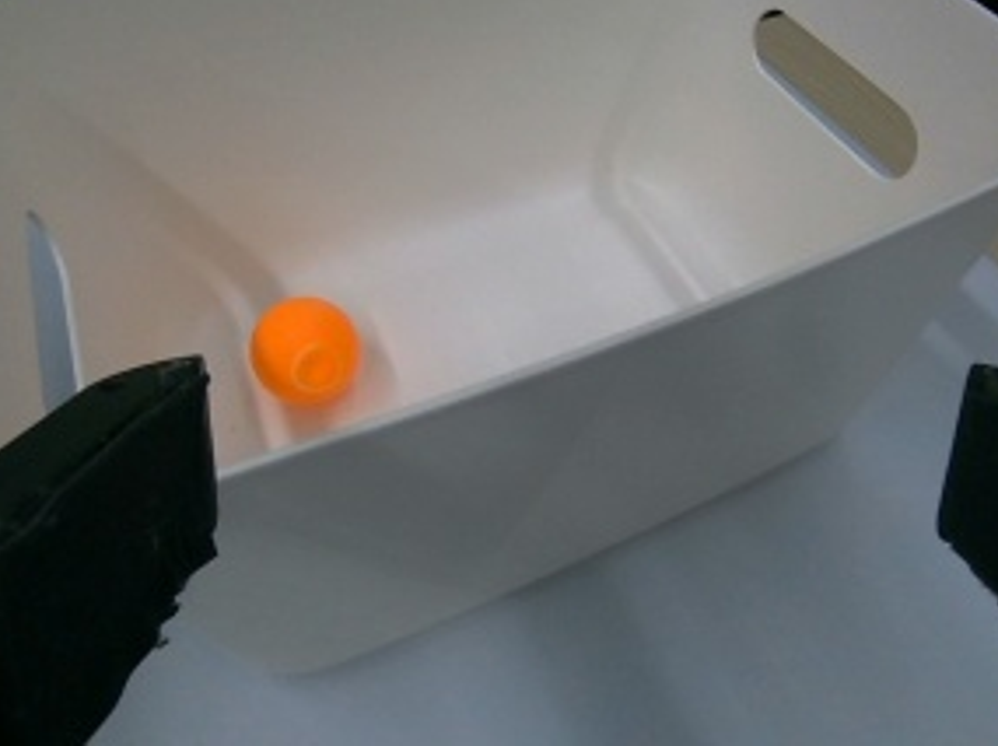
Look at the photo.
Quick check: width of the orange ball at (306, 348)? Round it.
4 cm

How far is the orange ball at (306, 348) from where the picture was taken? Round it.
29 cm

